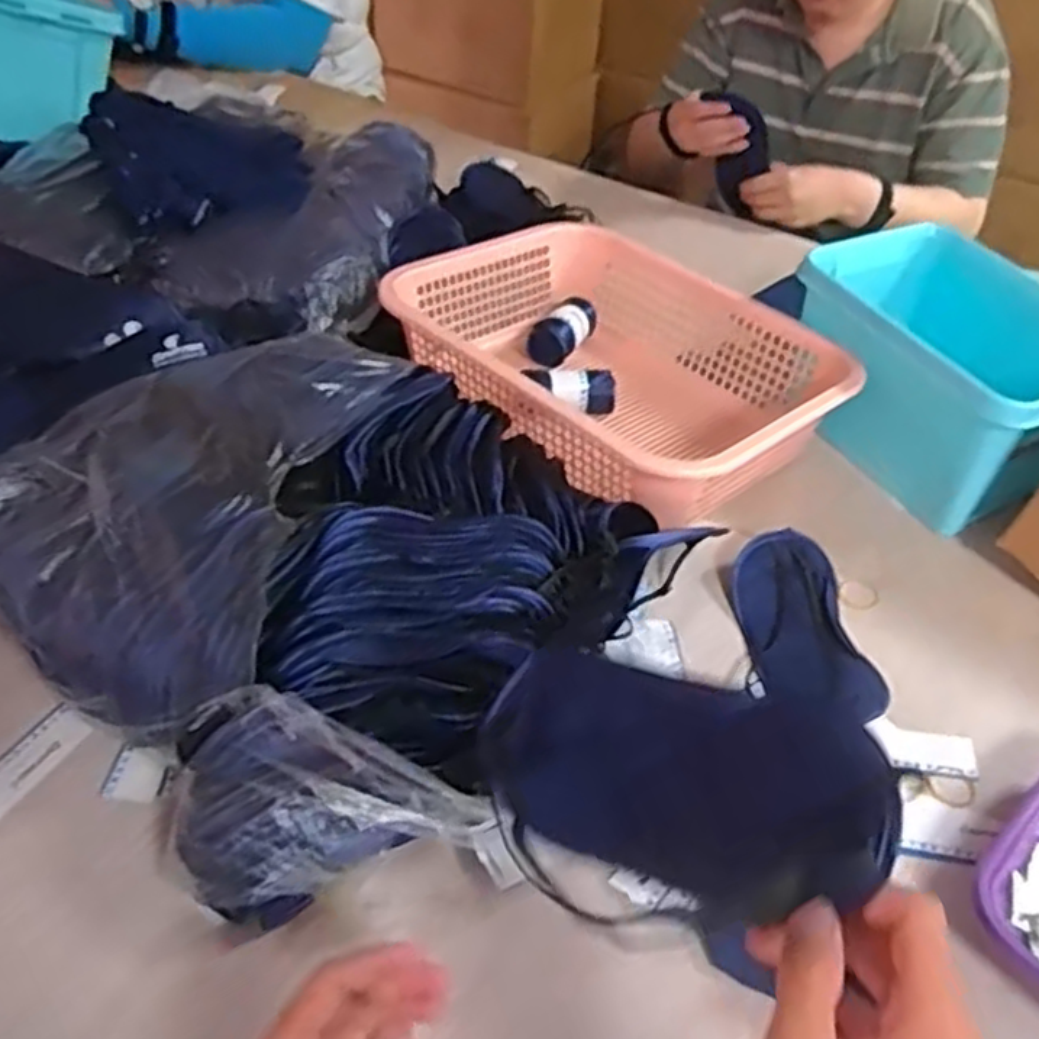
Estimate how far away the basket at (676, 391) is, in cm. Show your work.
Edges: (390, 272), (785, 466)
True span ≈ 41.8 cm
Span in the image = √((785 - 390)² + (466 - 272)²) = 440 px
Focal length ≈ 950 px
Depth = focal length · true span / span in the image = 950 · 41.8 / 440 = 90.2 cm
